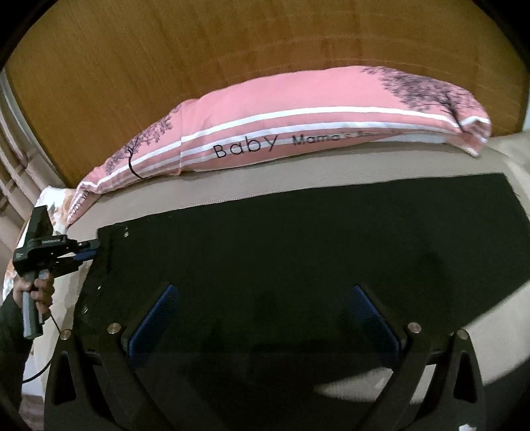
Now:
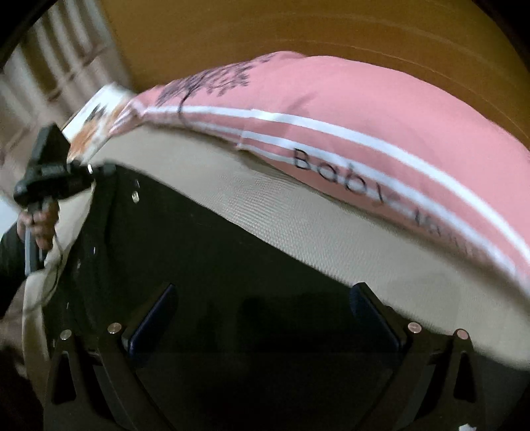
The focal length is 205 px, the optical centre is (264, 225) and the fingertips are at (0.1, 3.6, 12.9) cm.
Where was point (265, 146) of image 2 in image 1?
[197, 155]
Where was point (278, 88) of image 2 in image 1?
[192, 120]
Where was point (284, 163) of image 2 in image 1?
[211, 159]
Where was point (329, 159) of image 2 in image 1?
[234, 140]
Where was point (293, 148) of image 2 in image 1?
[213, 146]
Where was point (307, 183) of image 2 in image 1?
[229, 166]
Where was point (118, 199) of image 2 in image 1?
[114, 245]
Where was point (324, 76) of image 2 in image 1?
[214, 102]
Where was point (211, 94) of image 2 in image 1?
[150, 144]
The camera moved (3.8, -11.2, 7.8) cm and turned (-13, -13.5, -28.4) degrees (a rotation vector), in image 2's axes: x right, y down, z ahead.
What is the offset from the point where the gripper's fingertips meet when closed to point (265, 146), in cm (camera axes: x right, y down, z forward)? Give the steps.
Match in image 1: (197, 155)
Lens distortion: too large to triangulate
Depth by eye: about 18.3 cm
Right of the camera: about 0.1 cm
Down from the camera: about -7.4 cm
From the fingertips = (right, down, depth) - fingertips = (0.1, -7.4, 18.3) - (0.1, 3.6, 12.9) = (0.0, -11.0, 5.4) cm
Between the fingers? no
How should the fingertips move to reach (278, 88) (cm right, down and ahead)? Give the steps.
Match in image 1: (192, 120)
Lens distortion: too large to triangulate
Depth by eye: about 15.3 cm
Right of the camera: about 1.3 cm
Down from the camera: about -12.2 cm
From the fingertips = (right, down, depth) - fingertips = (1.3, -12.2, 15.3) - (0.1, 3.6, 12.9) = (1.2, -15.8, 2.4) cm
Between the fingers? no
